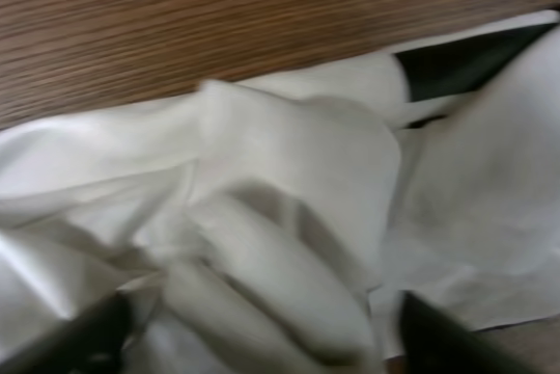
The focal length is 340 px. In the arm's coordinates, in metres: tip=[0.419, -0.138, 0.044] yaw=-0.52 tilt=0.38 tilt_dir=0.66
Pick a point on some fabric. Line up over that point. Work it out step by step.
Fabric: pixel (257, 188)
Where the gripper would land: (260, 300)
Gap right in the image ≈ 0.001 m
Gap up in the image ≈ 0.031 m
Image right, in the arm's axes = (cos(yaw), sin(yaw)) = (cos(-0.52), sin(-0.52)) = (0.868, -0.497)
Image up, in the arm's axes = (-sin(yaw), cos(yaw)) = (0.497, 0.868)
Move = gap right * image right + gap up * image up = 0.001 * (0.868, -0.497) + 0.031 * (0.497, 0.868) = (0.016, 0.026) m
New position = tip + move = (0.419, -0.138) + (0.016, 0.026) = (0.435, -0.112) m
Length of the move = sqrt(0.016^2 + 0.026^2) = 0.031 m
Already lined up (within 0.02 m)? 0.031 >= 0.02, so no
